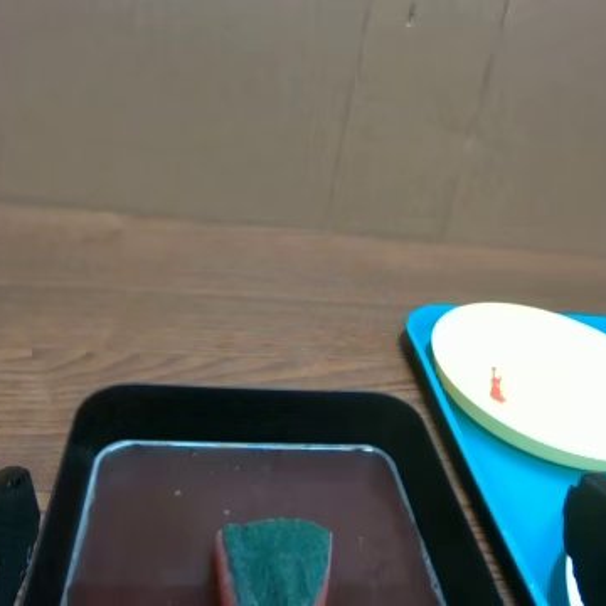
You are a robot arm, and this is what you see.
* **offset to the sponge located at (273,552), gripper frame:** left: 1.3 centimetres, down: 13.0 centimetres, forward: 9.5 centimetres
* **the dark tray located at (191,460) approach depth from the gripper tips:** 16.6 centimetres
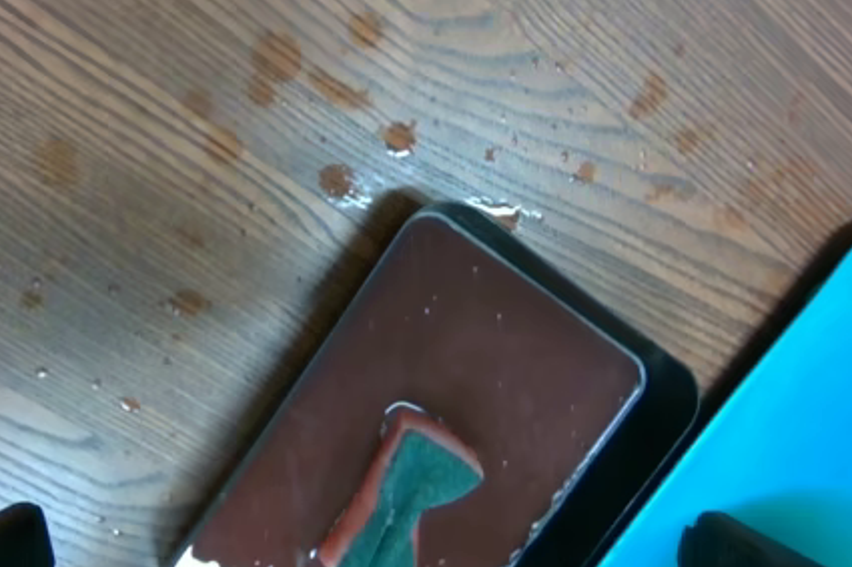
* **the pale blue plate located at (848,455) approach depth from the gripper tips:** 25.3 centimetres
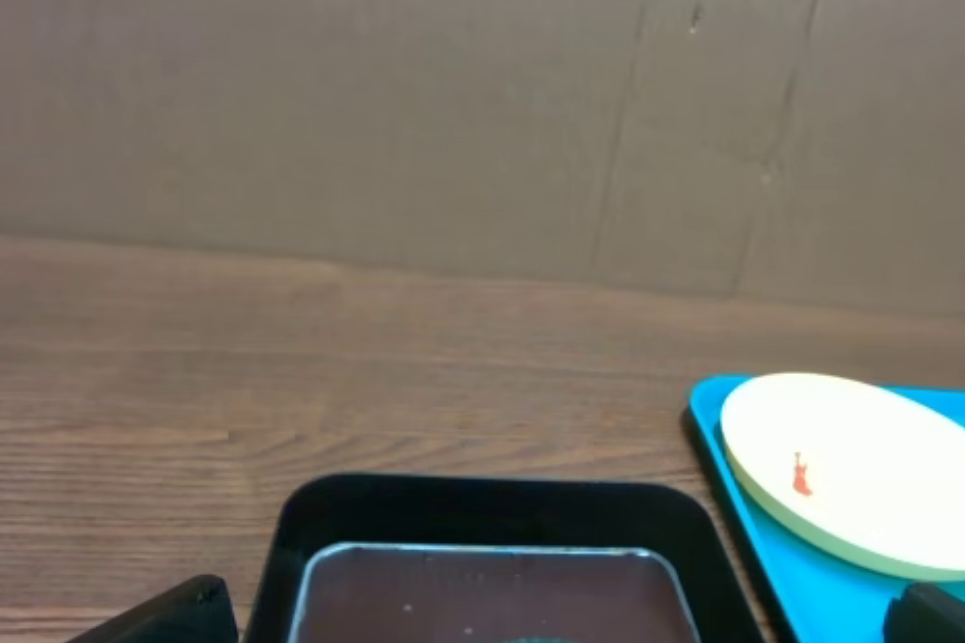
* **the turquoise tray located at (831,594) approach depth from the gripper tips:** 18.1 centimetres
